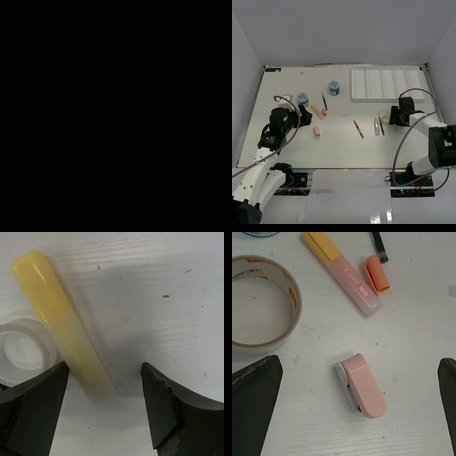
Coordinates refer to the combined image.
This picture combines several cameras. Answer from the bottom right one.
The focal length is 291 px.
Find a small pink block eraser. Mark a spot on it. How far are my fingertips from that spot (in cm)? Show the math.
Where the fingertips would meet: at (358, 363), depth: about 14.9 cm
Small pink block eraser: at (363, 388), depth: about 27.6 cm
Forward = object depth - fingertip depth = 27.6 - 14.9 = 12.7 cm
Right of the fingertips: about 0.0 cm
Down from the fingertips: about 3.8 cm
Straight-line distance = sqrt(forward^2 + right^2 + down^2) = sqrt(12.7^2 + 0.0^2 + 3.8^2) = 13.3 cm
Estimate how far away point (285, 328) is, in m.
0.30
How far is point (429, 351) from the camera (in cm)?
35.0
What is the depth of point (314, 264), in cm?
32.0
